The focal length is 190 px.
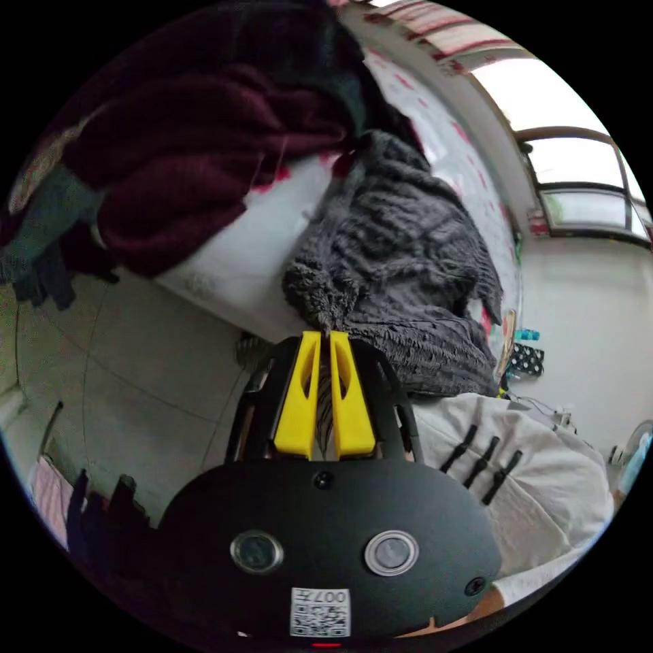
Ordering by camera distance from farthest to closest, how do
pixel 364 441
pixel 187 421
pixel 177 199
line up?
pixel 187 421, pixel 177 199, pixel 364 441

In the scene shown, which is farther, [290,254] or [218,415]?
[218,415]

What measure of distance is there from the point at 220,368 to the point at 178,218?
963mm

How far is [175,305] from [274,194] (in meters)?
0.921

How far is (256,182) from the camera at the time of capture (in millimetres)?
186

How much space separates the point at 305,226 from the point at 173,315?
37.41 inches

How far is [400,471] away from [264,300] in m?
0.239

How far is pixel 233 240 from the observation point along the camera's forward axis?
0.684 ft

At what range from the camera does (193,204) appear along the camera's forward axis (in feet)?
0.487

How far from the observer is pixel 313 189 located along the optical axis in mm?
258

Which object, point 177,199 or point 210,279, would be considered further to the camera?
point 210,279

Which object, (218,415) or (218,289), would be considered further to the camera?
(218,415)

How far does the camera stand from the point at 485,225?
2.564 ft

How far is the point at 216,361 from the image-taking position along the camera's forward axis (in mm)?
934

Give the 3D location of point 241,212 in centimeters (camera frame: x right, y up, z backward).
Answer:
(-11.2, 15.3, -20.3)

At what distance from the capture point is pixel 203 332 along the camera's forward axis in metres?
0.889

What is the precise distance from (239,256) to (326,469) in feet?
0.797

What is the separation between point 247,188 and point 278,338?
0.206 meters

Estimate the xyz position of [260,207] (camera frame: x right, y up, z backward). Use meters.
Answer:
(-0.094, 0.170, -0.221)

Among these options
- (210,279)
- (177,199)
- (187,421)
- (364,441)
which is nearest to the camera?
(364,441)

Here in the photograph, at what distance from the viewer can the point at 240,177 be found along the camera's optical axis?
16.3 cm

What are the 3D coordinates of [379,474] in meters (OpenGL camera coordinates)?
(0.015, -0.043, -0.047)

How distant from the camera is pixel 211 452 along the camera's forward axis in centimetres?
93.7
